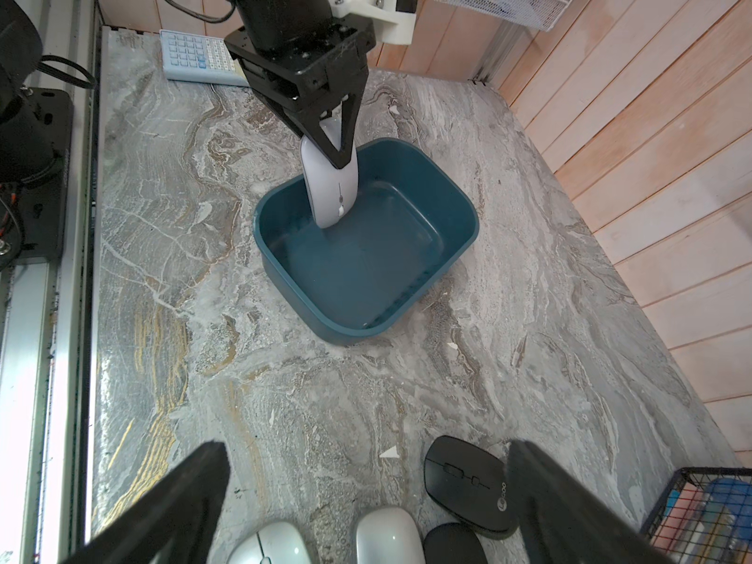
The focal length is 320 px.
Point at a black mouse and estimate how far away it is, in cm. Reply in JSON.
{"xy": [465, 474], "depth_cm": 27.7}
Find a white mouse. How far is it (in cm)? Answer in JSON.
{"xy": [389, 543], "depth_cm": 24.5}
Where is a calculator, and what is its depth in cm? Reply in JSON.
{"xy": [195, 55], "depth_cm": 42.4}
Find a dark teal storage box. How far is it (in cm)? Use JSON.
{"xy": [355, 271], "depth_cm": 36.3}
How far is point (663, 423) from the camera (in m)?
0.410
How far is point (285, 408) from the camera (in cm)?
28.0
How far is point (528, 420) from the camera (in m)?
0.350
